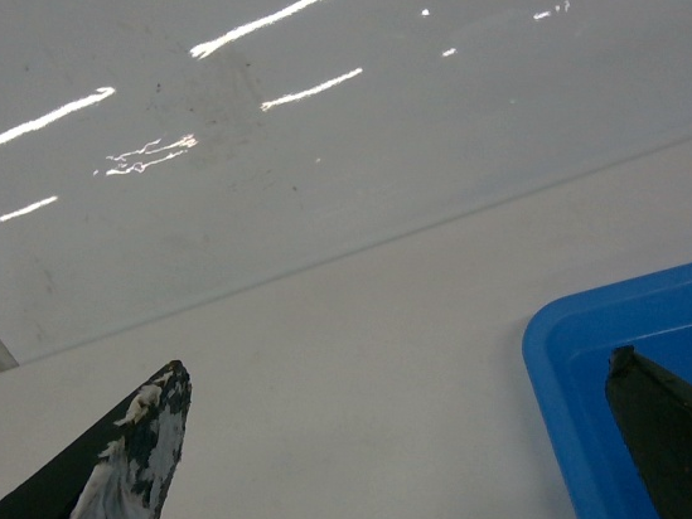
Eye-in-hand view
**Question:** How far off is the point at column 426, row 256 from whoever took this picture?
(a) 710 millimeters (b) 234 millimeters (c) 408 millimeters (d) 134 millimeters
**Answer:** (c)

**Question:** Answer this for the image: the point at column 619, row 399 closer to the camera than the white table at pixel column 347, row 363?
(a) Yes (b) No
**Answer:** (a)

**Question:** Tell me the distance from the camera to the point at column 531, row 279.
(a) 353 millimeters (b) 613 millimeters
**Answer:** (a)

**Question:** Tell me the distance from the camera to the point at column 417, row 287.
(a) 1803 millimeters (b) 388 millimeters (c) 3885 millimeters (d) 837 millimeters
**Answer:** (b)

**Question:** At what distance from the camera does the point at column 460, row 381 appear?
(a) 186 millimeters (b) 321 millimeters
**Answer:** (b)

